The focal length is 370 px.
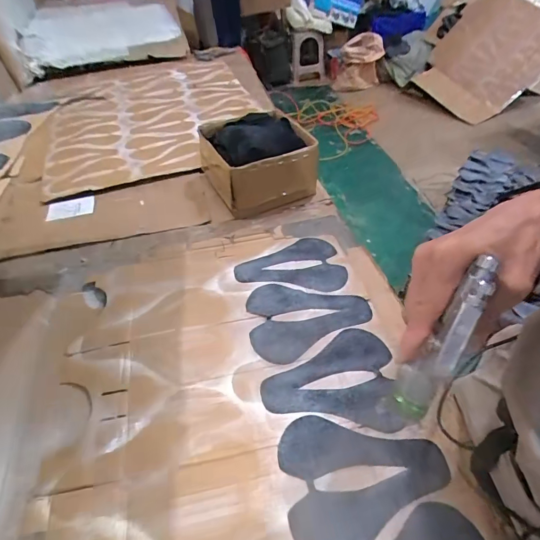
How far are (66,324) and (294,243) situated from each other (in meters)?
0.529

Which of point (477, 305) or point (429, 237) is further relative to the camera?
point (429, 237)

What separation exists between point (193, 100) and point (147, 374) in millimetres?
1386

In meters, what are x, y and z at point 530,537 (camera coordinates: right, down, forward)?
(0.278, 0.286, 0.396)

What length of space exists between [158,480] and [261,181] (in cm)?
74.0

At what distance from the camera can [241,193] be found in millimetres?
1016

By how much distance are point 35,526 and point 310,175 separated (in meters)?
0.955

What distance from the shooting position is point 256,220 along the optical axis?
1044 mm

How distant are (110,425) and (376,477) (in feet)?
1.380

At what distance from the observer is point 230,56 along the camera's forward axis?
2.161 metres

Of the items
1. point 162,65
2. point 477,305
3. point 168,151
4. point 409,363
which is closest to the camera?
point 477,305

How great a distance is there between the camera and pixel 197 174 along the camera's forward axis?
1253mm

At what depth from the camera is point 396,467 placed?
21.67 inches

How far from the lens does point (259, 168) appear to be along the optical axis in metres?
0.982

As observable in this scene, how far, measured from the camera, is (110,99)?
1.754m

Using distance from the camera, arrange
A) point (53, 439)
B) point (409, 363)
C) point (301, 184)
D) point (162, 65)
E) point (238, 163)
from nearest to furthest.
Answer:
point (409, 363) < point (53, 439) < point (238, 163) < point (301, 184) < point (162, 65)

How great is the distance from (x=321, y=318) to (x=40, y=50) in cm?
238.1

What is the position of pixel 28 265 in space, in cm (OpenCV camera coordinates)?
(-62.1, -1.2, 95.5)

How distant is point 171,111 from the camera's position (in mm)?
1646

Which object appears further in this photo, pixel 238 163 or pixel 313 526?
pixel 238 163

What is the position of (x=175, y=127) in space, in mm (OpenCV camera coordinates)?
(-388, -584, 1525)

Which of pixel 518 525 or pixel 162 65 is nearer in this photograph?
pixel 518 525

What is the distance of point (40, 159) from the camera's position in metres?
1.311
